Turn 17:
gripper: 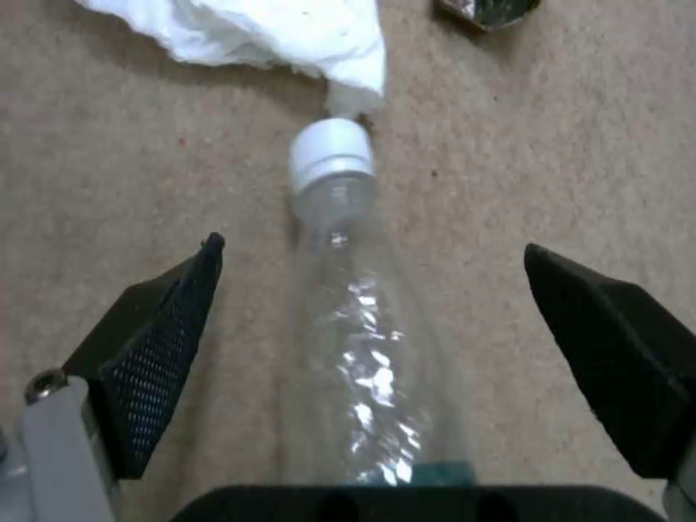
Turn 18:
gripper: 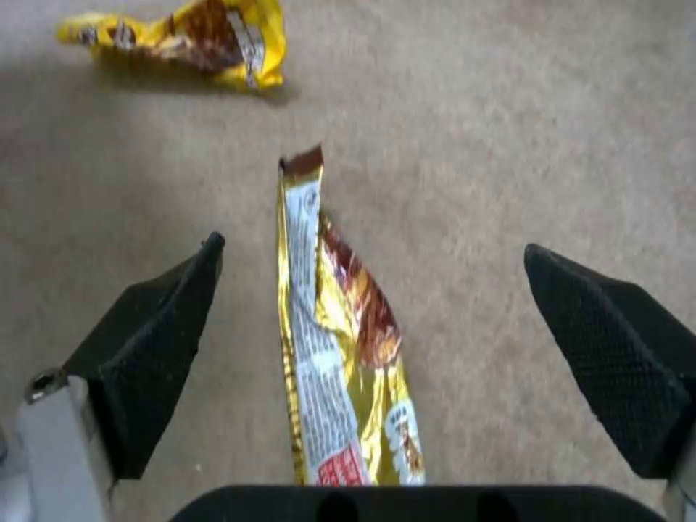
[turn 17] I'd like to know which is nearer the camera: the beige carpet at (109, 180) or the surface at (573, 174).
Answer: That would be the beige carpet at (109, 180).
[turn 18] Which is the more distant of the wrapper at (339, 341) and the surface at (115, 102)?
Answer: The surface at (115, 102), I'd say.
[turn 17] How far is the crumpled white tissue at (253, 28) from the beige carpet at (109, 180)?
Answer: Best guess: 7.4 centimetres.
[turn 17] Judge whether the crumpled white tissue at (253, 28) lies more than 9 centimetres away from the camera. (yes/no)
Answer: Yes.
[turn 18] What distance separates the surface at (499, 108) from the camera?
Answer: I'd say 34.9 centimetres.
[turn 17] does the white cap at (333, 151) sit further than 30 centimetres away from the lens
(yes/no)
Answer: No.
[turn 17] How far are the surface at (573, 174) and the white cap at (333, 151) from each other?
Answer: Just about 18.9 centimetres.
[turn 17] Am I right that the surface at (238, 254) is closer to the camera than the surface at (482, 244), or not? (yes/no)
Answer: Yes.
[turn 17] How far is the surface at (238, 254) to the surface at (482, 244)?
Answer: 13.5 centimetres or so.
